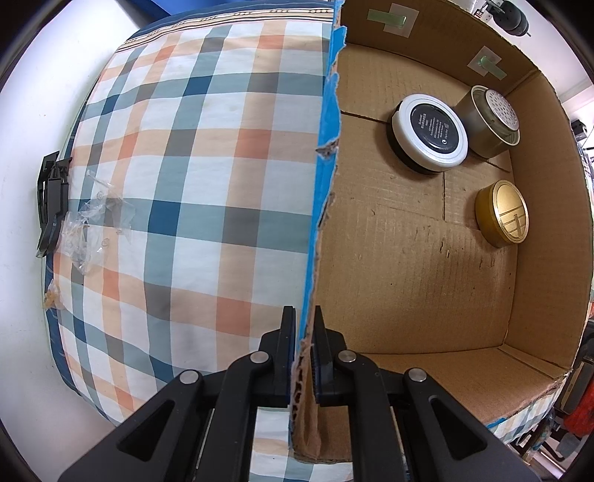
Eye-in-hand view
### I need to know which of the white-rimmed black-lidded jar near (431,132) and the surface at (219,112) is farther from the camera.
My answer is the surface at (219,112).

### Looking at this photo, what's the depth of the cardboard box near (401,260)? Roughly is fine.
Looks like 7 inches.

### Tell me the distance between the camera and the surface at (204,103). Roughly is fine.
Somewhere near 7 inches.

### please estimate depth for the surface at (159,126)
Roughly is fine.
It's about 7 inches away.

